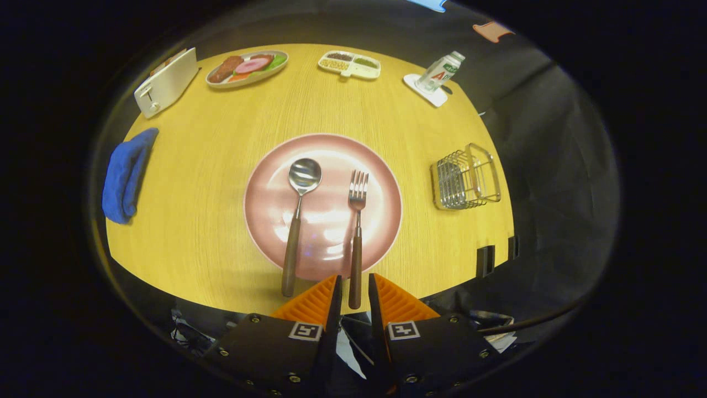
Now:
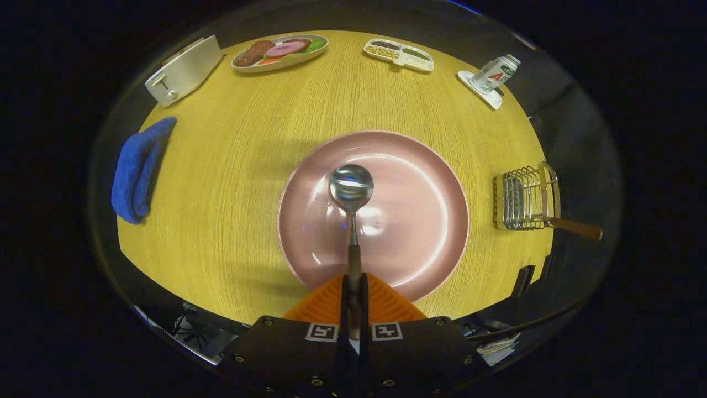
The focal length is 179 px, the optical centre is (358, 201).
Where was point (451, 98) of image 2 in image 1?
[393, 101]
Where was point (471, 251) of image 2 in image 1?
[415, 230]
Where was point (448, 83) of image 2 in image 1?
[392, 88]
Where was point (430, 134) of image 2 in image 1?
[367, 134]
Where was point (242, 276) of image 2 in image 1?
[216, 258]
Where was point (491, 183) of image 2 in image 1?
[428, 169]
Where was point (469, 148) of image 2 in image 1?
[405, 143]
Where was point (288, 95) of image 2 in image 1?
[251, 108]
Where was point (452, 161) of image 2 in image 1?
[387, 155]
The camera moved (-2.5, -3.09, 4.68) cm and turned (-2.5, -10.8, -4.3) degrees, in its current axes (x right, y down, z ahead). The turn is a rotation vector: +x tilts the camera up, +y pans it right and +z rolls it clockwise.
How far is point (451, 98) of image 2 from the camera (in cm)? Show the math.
In image 1: (393, 101)
Lens distortion: too large to triangulate
Estimated depth ~ 25.8 cm
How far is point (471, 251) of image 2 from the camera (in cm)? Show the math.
In image 1: (415, 230)
Lens distortion: too large to triangulate
Estimated depth ~ 20.9 cm
